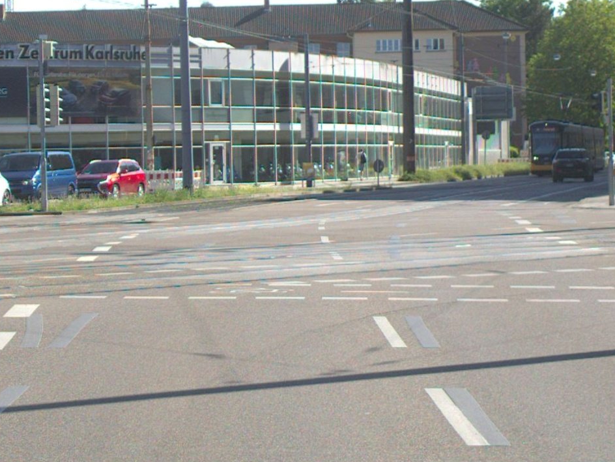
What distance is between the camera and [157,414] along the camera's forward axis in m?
13.8

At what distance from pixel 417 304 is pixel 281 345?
422cm

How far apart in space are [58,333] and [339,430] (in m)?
6.71

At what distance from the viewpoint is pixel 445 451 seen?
12.2 metres

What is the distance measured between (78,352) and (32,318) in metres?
3.02

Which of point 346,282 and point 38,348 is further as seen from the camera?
point 346,282

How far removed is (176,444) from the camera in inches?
490

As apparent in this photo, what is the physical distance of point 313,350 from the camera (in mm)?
18199

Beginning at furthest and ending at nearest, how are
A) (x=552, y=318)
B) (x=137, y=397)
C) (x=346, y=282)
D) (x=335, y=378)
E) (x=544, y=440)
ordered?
(x=346, y=282)
(x=552, y=318)
(x=335, y=378)
(x=137, y=397)
(x=544, y=440)

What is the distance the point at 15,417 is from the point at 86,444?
1376mm

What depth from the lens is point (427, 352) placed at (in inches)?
706

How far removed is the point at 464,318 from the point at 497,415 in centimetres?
711

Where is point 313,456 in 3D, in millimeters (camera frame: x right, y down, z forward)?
(30, 1215, 12150)

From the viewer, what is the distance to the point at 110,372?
53.6ft

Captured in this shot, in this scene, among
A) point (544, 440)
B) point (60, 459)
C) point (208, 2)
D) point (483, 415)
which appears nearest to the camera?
point (60, 459)

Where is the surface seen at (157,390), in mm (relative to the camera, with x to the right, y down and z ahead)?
(-1026, 1085, 15312)

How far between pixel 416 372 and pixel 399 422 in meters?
2.85

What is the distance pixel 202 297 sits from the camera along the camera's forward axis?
23354mm

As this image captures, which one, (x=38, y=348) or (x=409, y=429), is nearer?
(x=409, y=429)

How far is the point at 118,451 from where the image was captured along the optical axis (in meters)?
12.1

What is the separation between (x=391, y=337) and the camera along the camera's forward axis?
757 inches

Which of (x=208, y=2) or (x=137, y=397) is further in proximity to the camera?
(x=208, y=2)

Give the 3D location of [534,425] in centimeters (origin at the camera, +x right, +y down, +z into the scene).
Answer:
(136, 116, 1352)
